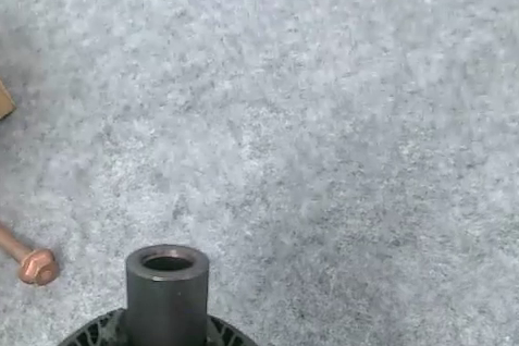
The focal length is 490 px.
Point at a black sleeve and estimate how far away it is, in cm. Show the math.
Position in the image: (167, 306)
Opposite edges: (126, 327), (207, 327)
Size in the image = 207 − 126 = 81 px
Actual size ≈ 1.8 cm
Distance from the camera = focal length × actual size / size in the image = 490 × 1.8 / 81 = 10.9 cm
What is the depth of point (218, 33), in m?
0.31
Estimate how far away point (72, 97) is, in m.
0.31
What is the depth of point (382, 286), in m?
0.23
